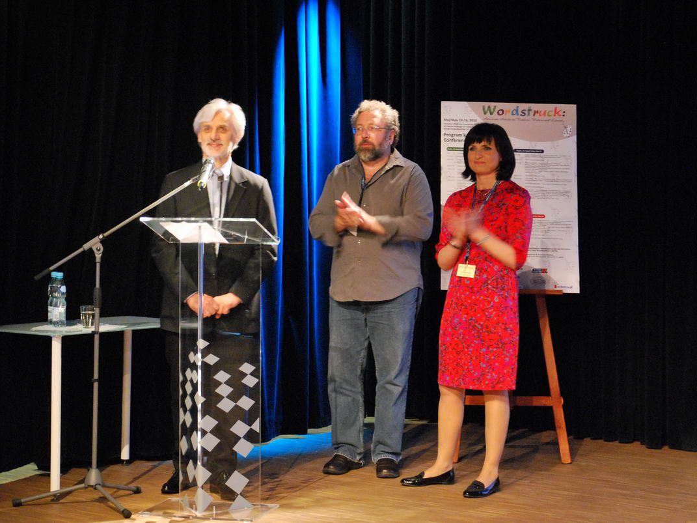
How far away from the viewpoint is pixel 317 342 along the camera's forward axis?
4788mm

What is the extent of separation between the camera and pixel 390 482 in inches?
139

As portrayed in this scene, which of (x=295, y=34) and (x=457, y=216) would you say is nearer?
(x=457, y=216)

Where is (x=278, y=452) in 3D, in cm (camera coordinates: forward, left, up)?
(417, 39, -107)

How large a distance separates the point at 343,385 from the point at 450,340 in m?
0.70

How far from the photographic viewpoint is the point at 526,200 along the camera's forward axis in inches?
131

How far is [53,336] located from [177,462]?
2.55 ft

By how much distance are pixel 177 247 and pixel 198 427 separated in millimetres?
768

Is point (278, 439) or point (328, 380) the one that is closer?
point (328, 380)

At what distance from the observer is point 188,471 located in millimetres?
2778

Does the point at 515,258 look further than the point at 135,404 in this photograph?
No

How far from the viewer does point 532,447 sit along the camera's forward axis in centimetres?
432

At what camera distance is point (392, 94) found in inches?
198

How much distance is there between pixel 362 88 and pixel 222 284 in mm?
2632

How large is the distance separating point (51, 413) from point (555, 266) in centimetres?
279

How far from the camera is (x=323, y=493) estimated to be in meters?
3.36

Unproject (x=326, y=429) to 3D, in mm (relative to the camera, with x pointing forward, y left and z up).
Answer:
(4889, 145, -1104)

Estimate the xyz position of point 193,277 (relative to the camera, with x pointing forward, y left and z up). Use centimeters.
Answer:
(282, 59, -6)

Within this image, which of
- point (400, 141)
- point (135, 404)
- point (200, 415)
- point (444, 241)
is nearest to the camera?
point (200, 415)

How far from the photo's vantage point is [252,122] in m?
4.46

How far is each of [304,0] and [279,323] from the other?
2071mm

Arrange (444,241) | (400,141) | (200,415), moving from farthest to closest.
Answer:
(400,141) > (444,241) > (200,415)

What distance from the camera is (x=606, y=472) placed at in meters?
3.77
